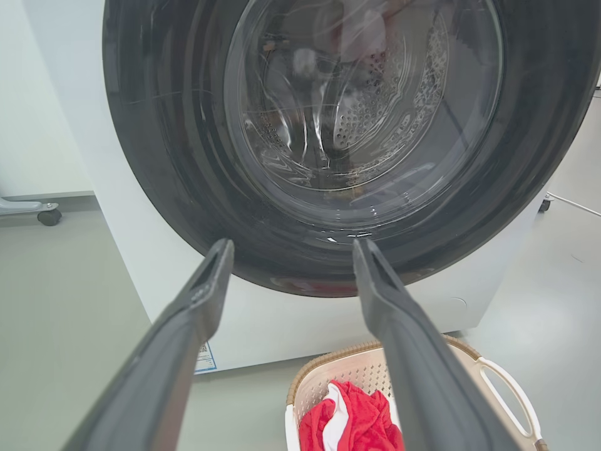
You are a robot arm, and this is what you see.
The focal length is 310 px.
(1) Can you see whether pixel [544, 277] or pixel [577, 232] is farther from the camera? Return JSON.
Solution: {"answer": "pixel [577, 232]"}
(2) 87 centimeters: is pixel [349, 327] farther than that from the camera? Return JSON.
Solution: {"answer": false}
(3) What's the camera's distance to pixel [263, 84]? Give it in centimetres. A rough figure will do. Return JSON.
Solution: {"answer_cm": 32}
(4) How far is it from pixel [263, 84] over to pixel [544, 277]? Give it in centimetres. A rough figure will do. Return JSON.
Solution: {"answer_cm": 91}
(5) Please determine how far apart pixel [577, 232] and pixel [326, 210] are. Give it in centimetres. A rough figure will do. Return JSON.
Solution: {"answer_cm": 109}
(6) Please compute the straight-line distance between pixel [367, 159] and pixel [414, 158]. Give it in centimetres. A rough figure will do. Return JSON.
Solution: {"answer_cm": 6}
